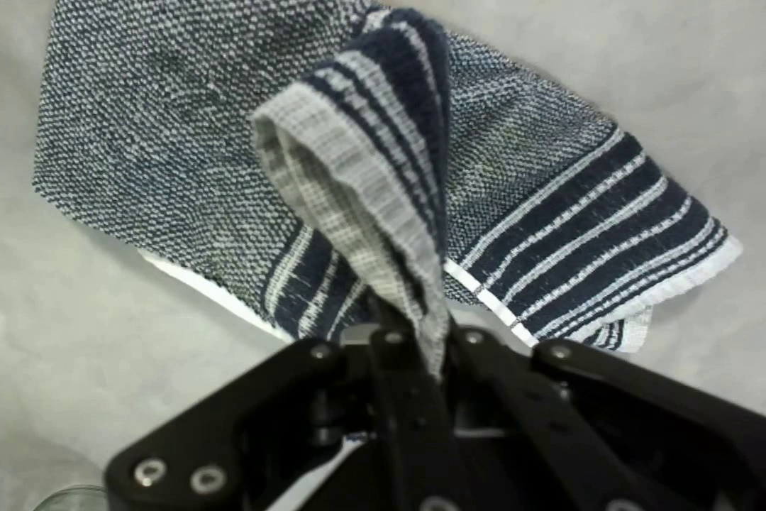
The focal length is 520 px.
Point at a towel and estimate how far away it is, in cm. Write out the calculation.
Location: (547, 229)
Edge pixels: (40, 102), (730, 261)
Span in the image = sqrt((730 - 40)^2 + (261 - 102)^2) = 708 px
True span: about 40.6 cm
Depth = focal length * true span / span in the image = 520 * 40.6 / 708 = 29.8 cm
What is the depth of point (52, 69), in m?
0.268
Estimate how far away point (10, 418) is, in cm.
35.1
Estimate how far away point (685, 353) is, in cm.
39.8
